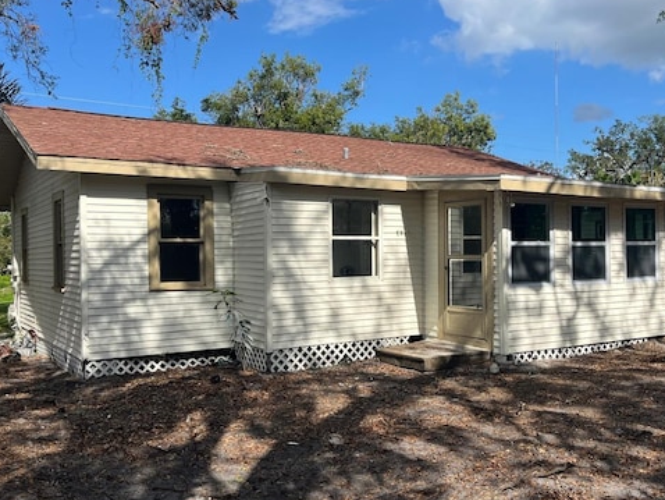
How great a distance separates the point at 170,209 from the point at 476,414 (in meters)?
5.10

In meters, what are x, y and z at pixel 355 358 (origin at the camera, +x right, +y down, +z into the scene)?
(0.34, 1.57, 9.87)

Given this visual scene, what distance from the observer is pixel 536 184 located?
9.30m

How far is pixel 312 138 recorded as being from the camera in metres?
13.3

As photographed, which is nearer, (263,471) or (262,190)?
(263,471)

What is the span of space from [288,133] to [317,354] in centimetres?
544

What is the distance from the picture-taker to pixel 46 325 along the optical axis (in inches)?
443

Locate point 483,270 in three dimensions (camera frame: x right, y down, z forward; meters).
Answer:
(2.17, 0.30, 9.66)

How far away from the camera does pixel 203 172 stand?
366 inches

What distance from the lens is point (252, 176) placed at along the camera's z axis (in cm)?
915

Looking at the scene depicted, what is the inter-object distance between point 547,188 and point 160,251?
5448 millimetres

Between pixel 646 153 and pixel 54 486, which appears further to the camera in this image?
pixel 646 153

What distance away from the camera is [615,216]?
1077 cm

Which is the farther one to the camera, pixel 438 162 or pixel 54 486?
pixel 438 162

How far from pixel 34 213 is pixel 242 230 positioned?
4.61 m

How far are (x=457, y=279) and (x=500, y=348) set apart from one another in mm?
1287

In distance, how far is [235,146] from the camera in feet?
36.9

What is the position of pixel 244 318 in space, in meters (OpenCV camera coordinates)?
(-1.23, 0.95, 9.62)

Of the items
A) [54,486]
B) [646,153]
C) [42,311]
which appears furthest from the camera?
[646,153]

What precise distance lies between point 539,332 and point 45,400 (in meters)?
6.59

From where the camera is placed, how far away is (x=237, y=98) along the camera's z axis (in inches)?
1371

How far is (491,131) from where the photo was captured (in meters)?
38.9

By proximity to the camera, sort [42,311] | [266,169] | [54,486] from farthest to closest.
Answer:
[42,311]
[266,169]
[54,486]
